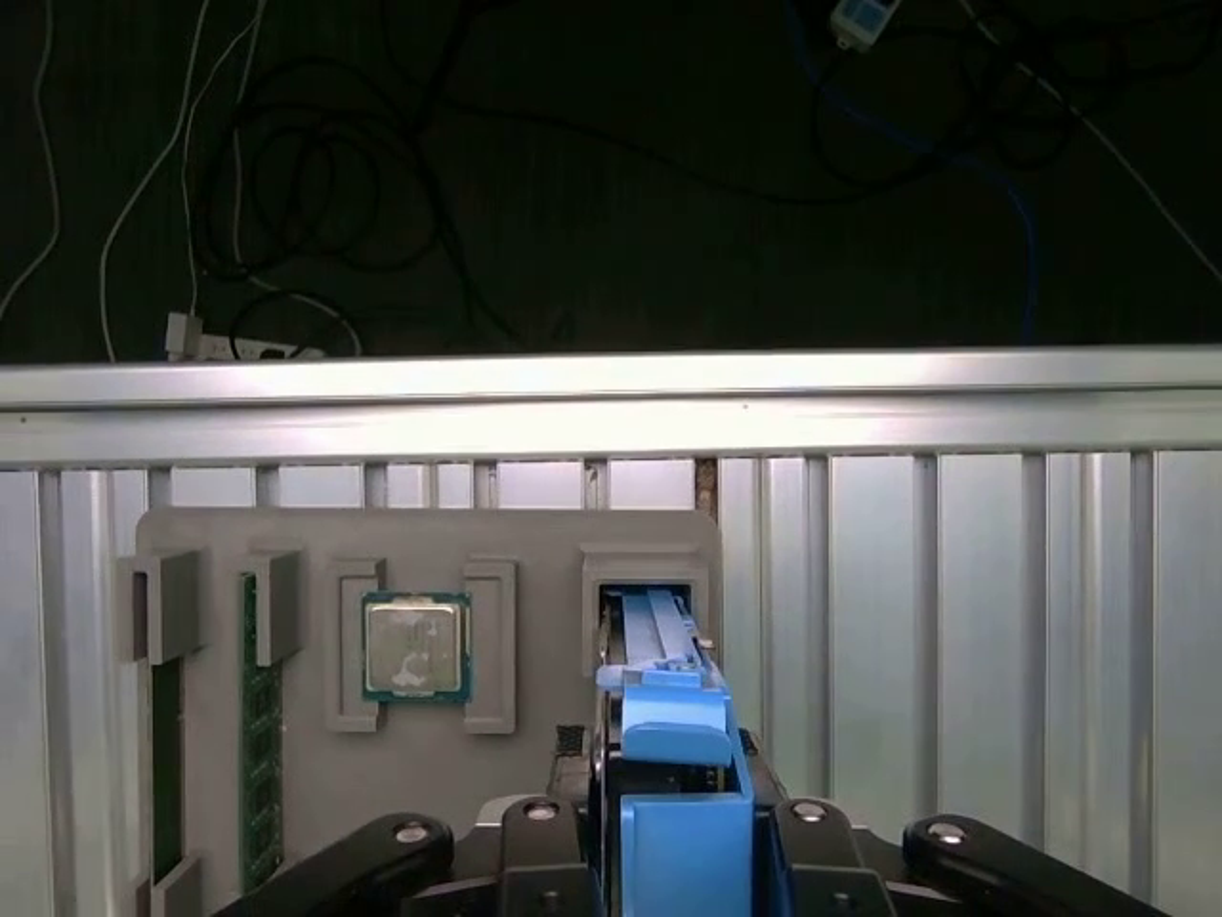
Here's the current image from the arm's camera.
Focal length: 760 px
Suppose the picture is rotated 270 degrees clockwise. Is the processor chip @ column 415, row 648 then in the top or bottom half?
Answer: bottom
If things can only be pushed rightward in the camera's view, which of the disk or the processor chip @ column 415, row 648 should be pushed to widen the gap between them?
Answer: the disk
